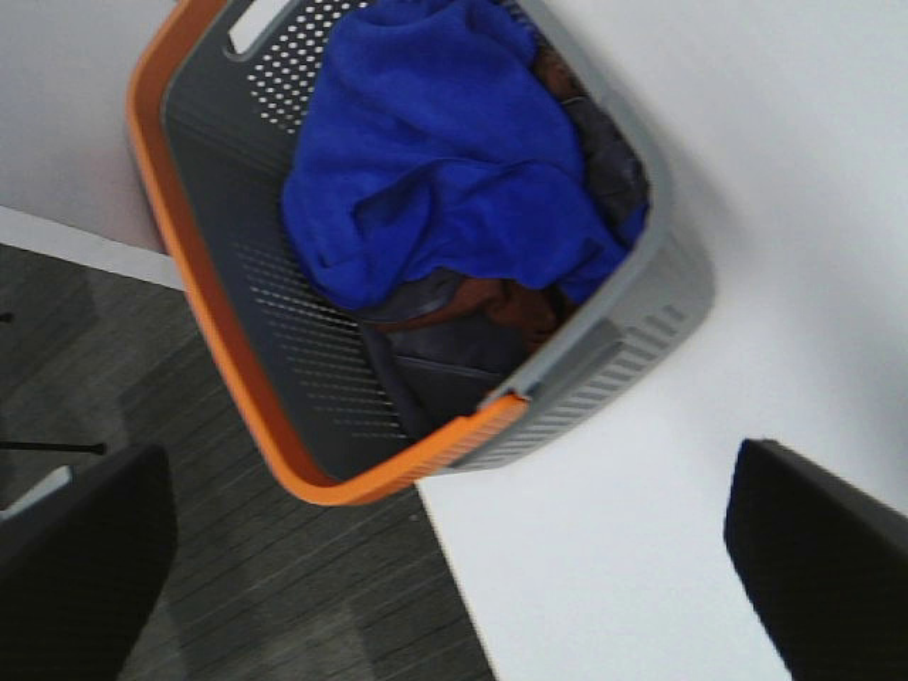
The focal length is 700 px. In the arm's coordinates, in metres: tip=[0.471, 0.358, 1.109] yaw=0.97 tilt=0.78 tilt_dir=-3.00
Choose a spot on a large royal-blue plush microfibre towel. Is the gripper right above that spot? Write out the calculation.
Large royal-blue plush microfibre towel: pixel (441, 158)
Spot straight below the gripper: (778, 461)
Gap right in the image ≈ -0.186 m
Gap up in the image ≈ 0.201 m
Image right, in the arm's axes = (cos(yaw), sin(yaw)) = (cos(0.97), sin(0.97)) = (0.565, 0.825)
Image up, in the arm's axes = (-sin(yaw), cos(yaw)) = (-0.825, 0.565)
Move = gap right * image right + gap up * image up = -0.186 * (0.565, 0.825) + 0.201 * (-0.825, 0.565) = (-0.271, -0.040) m
Goal = tip + move = (0.471, 0.358) + (-0.271, -0.040) = (0.200, 0.318) m
Distance to move = sqrt((-0.271)^2 + (-0.040)^2) = 0.274 m
Lined up (within 0.02 m)? 0.274 >= 0.02, so no
